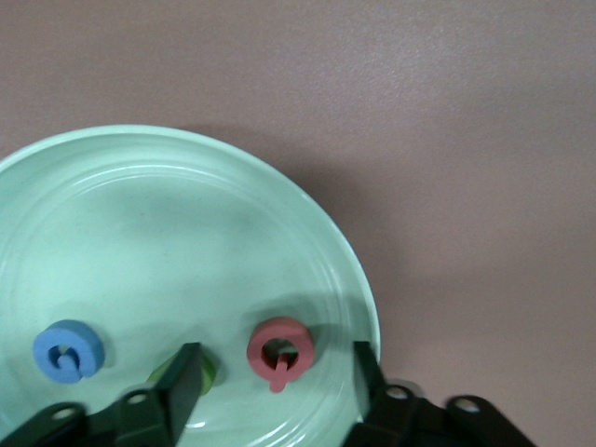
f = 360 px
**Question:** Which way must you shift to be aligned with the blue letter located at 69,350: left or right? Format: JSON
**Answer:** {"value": "left"}

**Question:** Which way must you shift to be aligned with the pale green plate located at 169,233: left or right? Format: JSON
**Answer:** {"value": "left"}

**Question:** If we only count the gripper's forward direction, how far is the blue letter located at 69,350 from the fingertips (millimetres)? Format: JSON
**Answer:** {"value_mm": 17}

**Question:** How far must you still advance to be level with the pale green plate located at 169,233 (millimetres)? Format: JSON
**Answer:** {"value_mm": 7}

